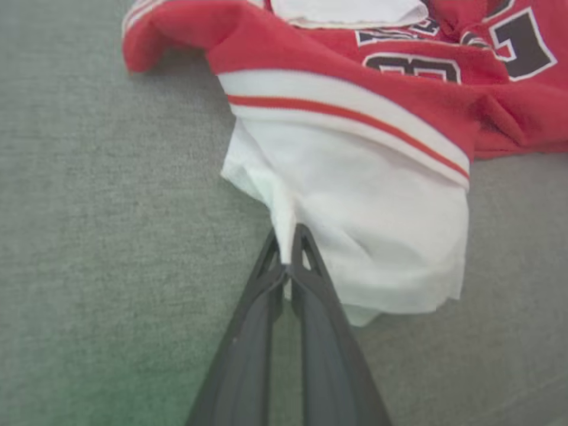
<question>How far would I have to move to get from the spot at x=500, y=34 to the white sleeve @ x=380, y=236 in a straight line?</question>
<answer>They're about 19.6cm apart.</answer>
<question>Give me the depth of the spot at x=500, y=34.</question>
<answer>Close to 19.6cm.</answer>
<question>At what distance from the camera does the white sleeve @ x=380, y=236 appear?</question>
<answer>Roughly 10.7cm from the viewpoint.</answer>
<question>From where this photo was taken, how far away is the spot at x=136, y=192?</question>
<answer>The camera is 10.8cm from the spot at x=136, y=192.</answer>
